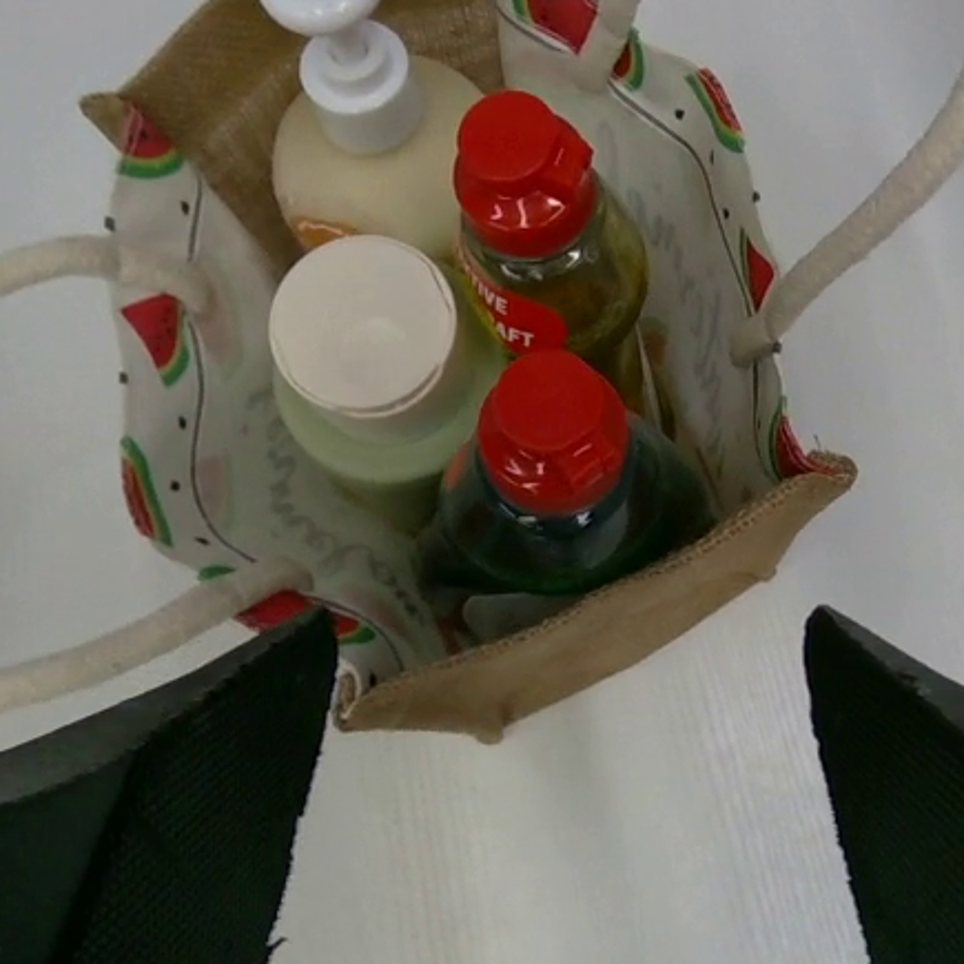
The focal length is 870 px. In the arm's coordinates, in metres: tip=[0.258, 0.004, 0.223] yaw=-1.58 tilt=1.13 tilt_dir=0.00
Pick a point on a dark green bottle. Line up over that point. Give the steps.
Dark green bottle: at (570, 493)
Going straight down, the gripper lands at: (577, 667)
Offset right in the image: about 0.001 m
Offset up in the image: about 0.026 m
Image right, in the arm's axes = (cos(yaw), sin(yaw)) = (cos(-1.58), sin(-1.58)) = (-0.009, -1.000)
Image up, in the arm's axes = (-sin(yaw), cos(yaw)) = (1.000, -0.009)
Move = offset right * image right + offset up * image up = 0.001 * (-0.009, -1.000) + 0.026 * (1.000, -0.009) = (0.026, -0.001) m
Target = tip + move = (0.258, 0.004) + (0.026, -0.001) = (0.284, 0.003) m
Length of the move = sqrt(0.026^2 + (-0.001)^2) = 0.026 m
Lined up before moving (within 0.02 m)? 0.026 >= 0.02, so no
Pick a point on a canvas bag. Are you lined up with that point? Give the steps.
Canvas bag: at (229, 499)
Going straight down, the gripper lands at: (577, 667)
Offset right in the image: about -0.105 m
Offset up in the image: about 0.048 m
Image right, in the arm's axes = (cos(yaw), sin(yaw)) = (cos(-1.58), sin(-1.58)) = (-0.009, -1.000)
Image up, in the arm's axes = (-sin(yaw), cos(yaw)) = (1.000, -0.009)
Move = offset right * image right + offset up * image up = -0.105 * (-0.009, -1.000) + 0.048 * (1.000, -0.009) = (0.049, 0.105) m
Target = tip + move = (0.258, 0.004) + (0.049, 0.105) = (0.307, 0.109) m
Length of the move = sqrt(0.049^2 + 0.105^2) = 0.116 m
Lined up (within 0.02 m)? 0.116 >= 0.02, so no
